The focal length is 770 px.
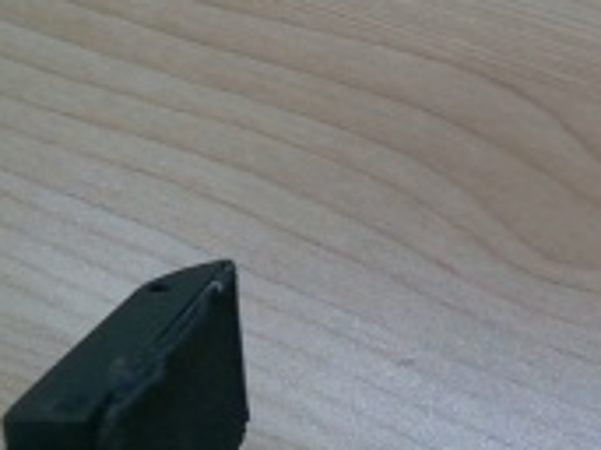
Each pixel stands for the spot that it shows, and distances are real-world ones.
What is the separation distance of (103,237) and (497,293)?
7.6cm

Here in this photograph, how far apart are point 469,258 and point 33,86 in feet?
0.341

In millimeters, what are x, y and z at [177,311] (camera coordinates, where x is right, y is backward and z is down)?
(-13, -85, 9)

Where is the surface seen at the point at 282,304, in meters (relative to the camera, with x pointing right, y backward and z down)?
(-0.003, -0.141, 0.014)

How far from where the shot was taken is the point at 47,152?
0.170 m

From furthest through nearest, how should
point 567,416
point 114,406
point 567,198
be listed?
point 567,198 > point 567,416 > point 114,406

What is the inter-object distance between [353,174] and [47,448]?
9.6cm

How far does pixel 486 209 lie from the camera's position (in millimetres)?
143

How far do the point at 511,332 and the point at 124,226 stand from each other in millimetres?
77

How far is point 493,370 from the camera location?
126mm

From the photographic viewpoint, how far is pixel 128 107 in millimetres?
174

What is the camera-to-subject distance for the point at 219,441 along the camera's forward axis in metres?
0.090

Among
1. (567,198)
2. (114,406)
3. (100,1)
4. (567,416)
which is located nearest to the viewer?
(114,406)

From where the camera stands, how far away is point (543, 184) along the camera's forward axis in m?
0.144

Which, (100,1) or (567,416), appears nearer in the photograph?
(567,416)

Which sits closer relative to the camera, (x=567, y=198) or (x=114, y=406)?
(x=114, y=406)

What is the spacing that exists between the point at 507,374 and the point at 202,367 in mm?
61

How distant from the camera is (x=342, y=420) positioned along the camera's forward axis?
0.127 meters

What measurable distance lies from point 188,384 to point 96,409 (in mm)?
15

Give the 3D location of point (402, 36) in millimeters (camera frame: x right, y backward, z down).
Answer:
(23, -171, -42)

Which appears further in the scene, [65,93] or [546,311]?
[65,93]

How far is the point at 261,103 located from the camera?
168 millimetres

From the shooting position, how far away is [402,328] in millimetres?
134
